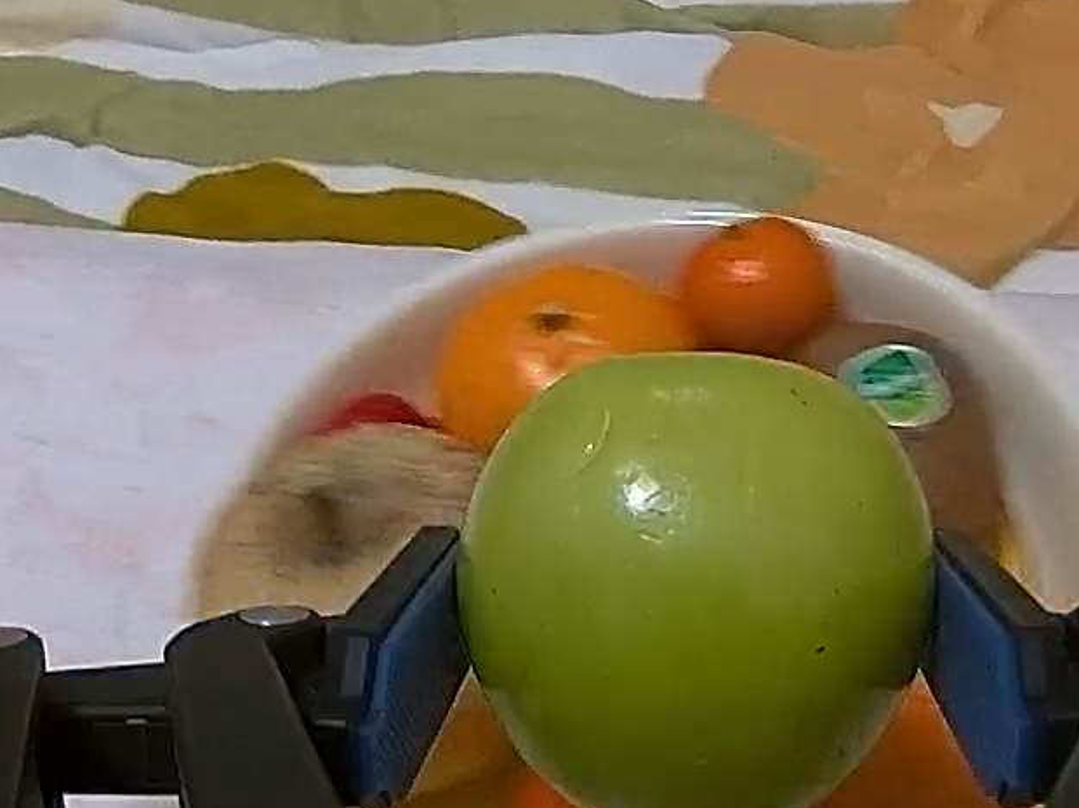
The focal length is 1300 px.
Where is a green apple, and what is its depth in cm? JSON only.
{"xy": [699, 546], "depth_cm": 11.5}
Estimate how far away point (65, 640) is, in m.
0.289
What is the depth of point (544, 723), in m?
0.120
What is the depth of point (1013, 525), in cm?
27.9
